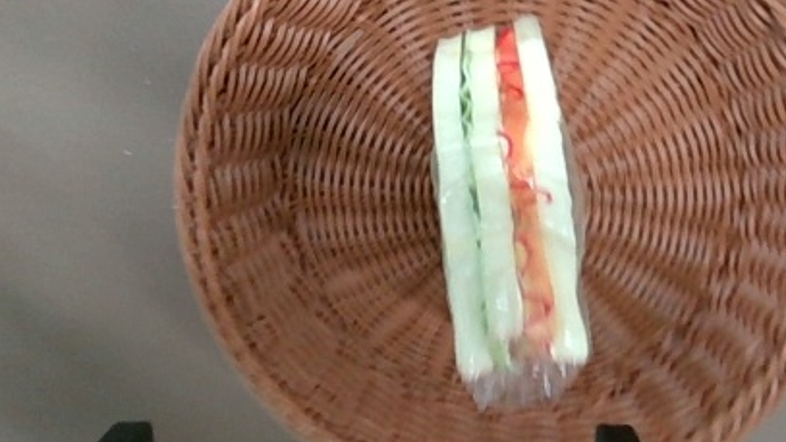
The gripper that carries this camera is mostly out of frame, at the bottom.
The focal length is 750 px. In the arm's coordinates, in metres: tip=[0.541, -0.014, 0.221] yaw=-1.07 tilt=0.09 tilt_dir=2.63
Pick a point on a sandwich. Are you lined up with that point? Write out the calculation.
Sandwich: at (510, 215)
Going straight down, the gripper lands at: (440, 215)
Offset right in the image ≈ 0.031 m
Offset up in the image ≈ 0.021 m
Image right, in the arm's axes = (cos(yaw), sin(yaw)) = (cos(-1.07), sin(-1.07)) = (0.480, -0.877)
Image up, in the arm's axes = (-sin(yaw), cos(yaw)) = (0.877, 0.480)
Move = offset right × image right + offset up × image up = 0.031 × (0.480, -0.877) + 0.021 × (0.877, 0.480) = (0.033, -0.017) m
Target = tip + move = (0.541, -0.014) + (0.033, -0.017) = (0.574, -0.031) m
Distance to move = √(0.033² + (-0.017)²) = 0.037 m
Lined up (within 0.02 m)? 0.037 ≥ 0.02, so no
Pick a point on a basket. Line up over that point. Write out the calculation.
Basket: at (296, 222)
Going straight down, the gripper lands at: (440, 215)
Offset right in the image ≈ -0.073 m
Offset up in the image ≈ -0.007 m
Image right, in the arm's axes = (cos(yaw), sin(yaw)) = (cos(-1.07), sin(-1.07)) = (0.480, -0.877)
Image up, in the arm's axes = (-sin(yaw), cos(yaw)) = (0.877, 0.480)
Move = offset right × image right + offset up × image up = -0.073 × (0.480, -0.877) + (-0.007) × (0.877, 0.480) = (-0.041, 0.061) m
Target = tip + move = (0.541, -0.014) + (-0.041, 0.061) = (0.500, 0.047) m
Distance to move = √((-0.041)² + 0.061²) = 0.073 m
Lined up before moving (within 0.02 m)? 0.073 ≥ 0.02, so no
